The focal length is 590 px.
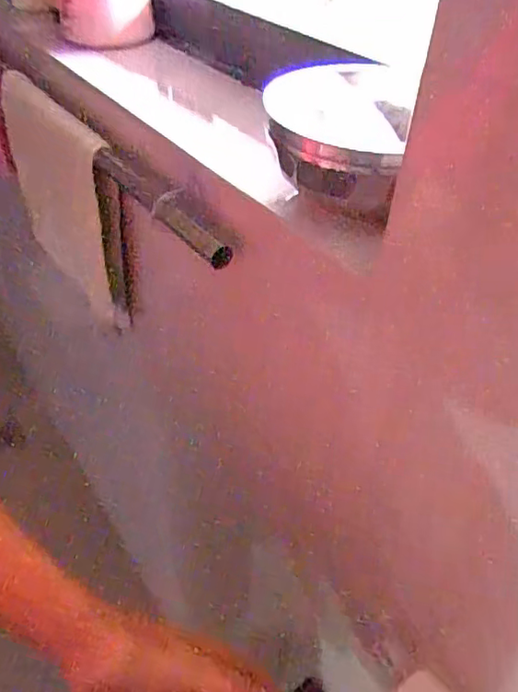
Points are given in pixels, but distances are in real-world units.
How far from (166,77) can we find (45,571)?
0.457m

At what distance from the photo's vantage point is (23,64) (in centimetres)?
59.5

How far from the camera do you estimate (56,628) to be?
371mm

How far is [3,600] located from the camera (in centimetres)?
36.9

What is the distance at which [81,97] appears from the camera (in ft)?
1.797

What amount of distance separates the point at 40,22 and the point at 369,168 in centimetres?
52.6

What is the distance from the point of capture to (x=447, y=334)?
0.401m

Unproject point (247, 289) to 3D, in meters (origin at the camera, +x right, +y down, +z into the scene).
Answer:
(-0.011, -0.053, 0.548)

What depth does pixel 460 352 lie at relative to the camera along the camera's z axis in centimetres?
40.1

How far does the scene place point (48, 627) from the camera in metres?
0.371

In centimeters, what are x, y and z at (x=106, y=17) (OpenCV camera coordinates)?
(-15.9, -34.4, 60.2)

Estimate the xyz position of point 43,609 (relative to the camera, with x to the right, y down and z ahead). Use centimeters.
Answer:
(-13.8, 16.8, 37.3)

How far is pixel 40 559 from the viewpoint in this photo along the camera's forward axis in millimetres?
378

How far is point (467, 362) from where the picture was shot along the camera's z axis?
401 mm

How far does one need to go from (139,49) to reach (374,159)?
405mm

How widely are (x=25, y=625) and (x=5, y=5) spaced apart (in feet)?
2.178

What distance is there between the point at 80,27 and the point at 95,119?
0.162 m
